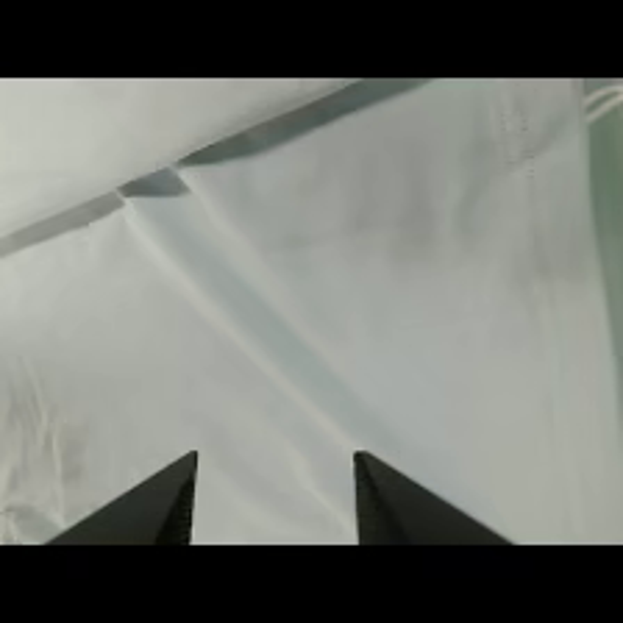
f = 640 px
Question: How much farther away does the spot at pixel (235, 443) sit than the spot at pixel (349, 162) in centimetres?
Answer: 8.2 cm

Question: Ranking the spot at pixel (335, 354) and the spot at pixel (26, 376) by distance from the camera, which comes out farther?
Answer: The spot at pixel (26, 376)

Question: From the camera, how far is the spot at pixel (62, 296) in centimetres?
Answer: 37.6 cm

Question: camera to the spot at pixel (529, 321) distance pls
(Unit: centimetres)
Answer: 21.5 cm

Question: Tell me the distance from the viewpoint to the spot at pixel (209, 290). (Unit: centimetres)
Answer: 30.0 cm

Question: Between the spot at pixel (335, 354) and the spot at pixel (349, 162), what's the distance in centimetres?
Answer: 7.8 cm

